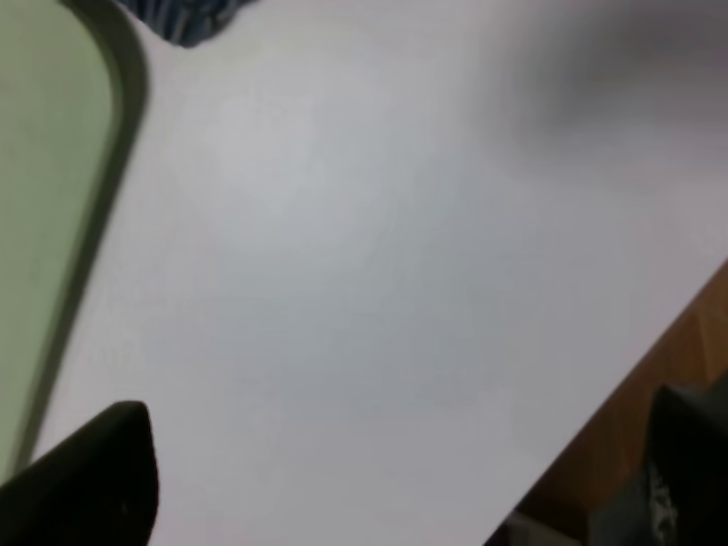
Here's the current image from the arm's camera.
Query: How far from the camera would you say point column 504, row 185 is?
Result: Roughly 9.2 inches.
Query: Camera-to-point column 26, row 377 range?
Result: Its depth is about 12.4 inches.
Query: At what distance from the camera does point column 486, row 122 appear?
Result: Around 8.9 inches.
Query: How far into the scene is point column 124, row 108, counting from the camera?
Result: Looks like 10.0 inches.
Query: Is point column 263, row 338 or point column 650, row 113 the nearer one?
Result: That would be point column 650, row 113.
Query: So how far away from us is point column 515, row 183 in this picture?
Result: That's 9.2 inches.
Query: Calculate the distance from point column 124, row 108 to point column 263, row 338.
Result: 4.0 inches
Query: What is the distance between point column 515, row 183 and point column 26, row 377, measured point to point?
Result: 9.1 inches
